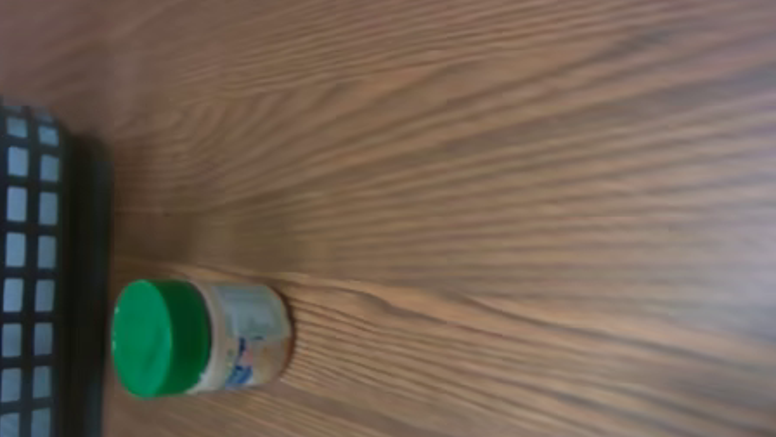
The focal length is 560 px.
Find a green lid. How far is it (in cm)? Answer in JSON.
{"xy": [160, 318], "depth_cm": 29.9}
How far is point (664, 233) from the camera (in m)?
0.231
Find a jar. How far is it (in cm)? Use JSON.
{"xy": [201, 333], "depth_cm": 30.7}
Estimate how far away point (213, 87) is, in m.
0.420
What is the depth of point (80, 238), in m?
0.493
